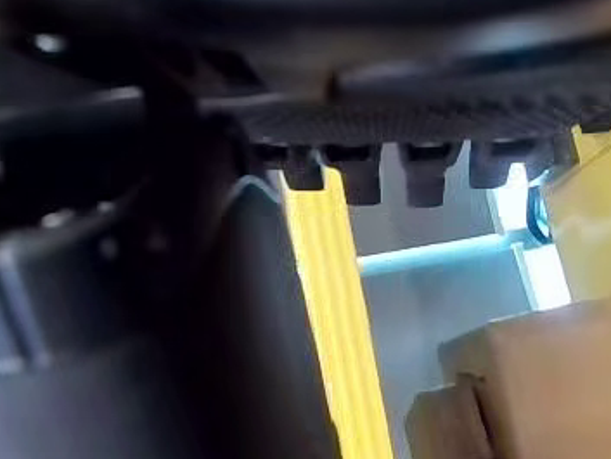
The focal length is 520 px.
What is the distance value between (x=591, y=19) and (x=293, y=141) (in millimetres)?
46

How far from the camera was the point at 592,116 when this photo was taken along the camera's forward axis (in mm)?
64

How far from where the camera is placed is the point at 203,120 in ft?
0.20

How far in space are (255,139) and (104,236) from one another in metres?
0.04

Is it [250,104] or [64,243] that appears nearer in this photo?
[64,243]

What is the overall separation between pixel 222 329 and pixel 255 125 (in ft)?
0.10

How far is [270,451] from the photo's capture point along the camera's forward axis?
0.200 feet

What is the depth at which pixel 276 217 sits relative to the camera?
0.07 metres

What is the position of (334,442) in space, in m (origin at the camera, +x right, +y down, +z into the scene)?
(0.005, 0.034, 0.081)

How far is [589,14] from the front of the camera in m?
0.05

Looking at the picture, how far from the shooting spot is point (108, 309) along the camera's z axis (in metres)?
0.05

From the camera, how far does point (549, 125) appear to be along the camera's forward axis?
0.224 ft

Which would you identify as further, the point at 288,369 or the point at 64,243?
the point at 288,369

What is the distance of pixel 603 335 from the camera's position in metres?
0.66

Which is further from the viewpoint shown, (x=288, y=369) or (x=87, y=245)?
(x=288, y=369)

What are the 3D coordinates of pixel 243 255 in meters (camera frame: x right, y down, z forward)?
(-0.007, 0.003, 0.062)

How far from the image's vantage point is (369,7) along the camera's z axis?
51 mm

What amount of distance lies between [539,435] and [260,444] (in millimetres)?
680

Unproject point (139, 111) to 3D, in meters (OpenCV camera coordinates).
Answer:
(-0.017, -0.012, 0.055)

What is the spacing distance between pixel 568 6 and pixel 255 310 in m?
0.04
